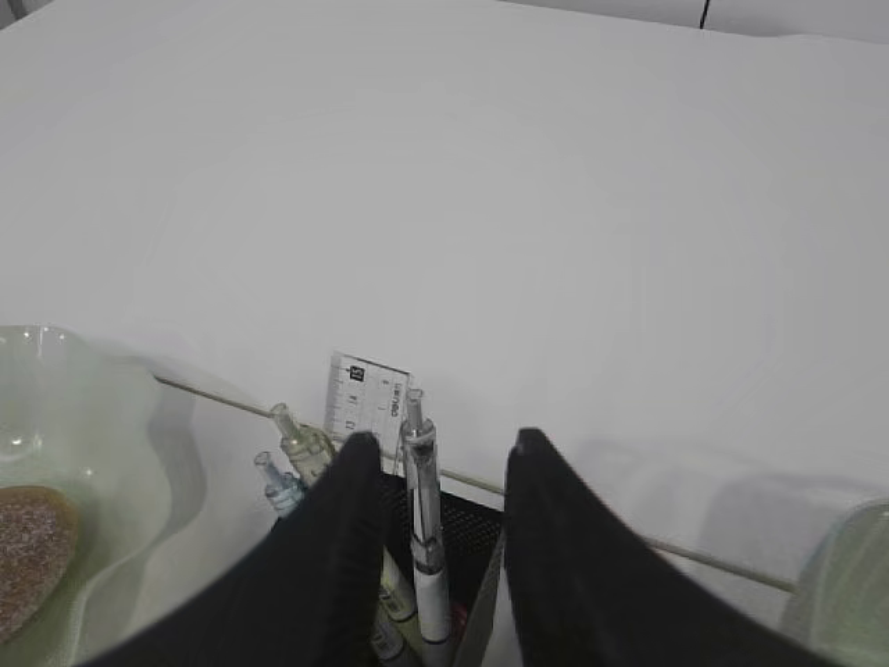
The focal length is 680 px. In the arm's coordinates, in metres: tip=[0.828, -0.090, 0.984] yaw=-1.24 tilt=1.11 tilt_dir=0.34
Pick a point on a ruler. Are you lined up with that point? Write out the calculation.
Ruler: at (366, 389)
Spot straight below the gripper: (446, 657)
Gap right in the image ≈ -0.025 m
Gap up in the image ≈ 0.069 m
Image right, in the arm's axes = (cos(yaw), sin(yaw)) = (cos(-1.24), sin(-1.24)) = (0.325, -0.946)
Image up, in the arm's axes = (-sin(yaw), cos(yaw)) = (0.946, 0.325)
Move = gap right * image right + gap up * image up = -0.025 * (0.325, -0.946) + 0.069 * (0.946, 0.325) = (0.057, 0.046) m
New position = tip + move = (0.828, -0.090) + (0.057, 0.046) = (0.885, -0.044) m
Length of the move = sqrt(0.057^2 + 0.046^2) = 0.073 m
Lined up (within 0.02 m)? 0.073 >= 0.02, so no
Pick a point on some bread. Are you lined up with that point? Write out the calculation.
Bread: at (38, 520)
Spot straight below the gripper: (446, 657)
Gap right in the image ≈ -0.176 m
Gap up in the image ≈ 0.065 m
Image right, in the arm's axes = (cos(yaw), sin(yaw)) = (cos(-1.24), sin(-1.24)) = (0.325, -0.946)
Image up, in the arm's axes = (-sin(yaw), cos(yaw)) = (0.946, 0.325)
Move = gap right * image right + gap up * image up = -0.176 * (0.325, -0.946) + 0.065 * (0.946, 0.325) = (0.004, 0.188) m
New position = tip + move = (0.828, -0.090) + (0.004, 0.188) = (0.832, 0.098) m
Length of the move = sqrt(0.004^2 + 0.188^2) = 0.188 m
Lined up (within 0.02 m)? 0.188 >= 0.02, so no
